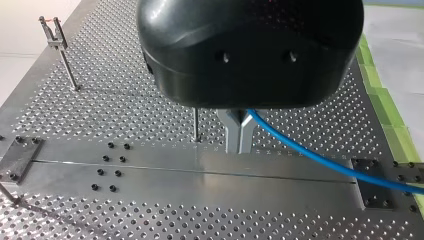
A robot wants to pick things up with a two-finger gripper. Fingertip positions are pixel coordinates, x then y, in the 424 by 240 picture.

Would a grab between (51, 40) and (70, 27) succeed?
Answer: Yes

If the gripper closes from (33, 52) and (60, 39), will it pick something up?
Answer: No

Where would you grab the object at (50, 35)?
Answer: [[36, 30], [70, 35]]

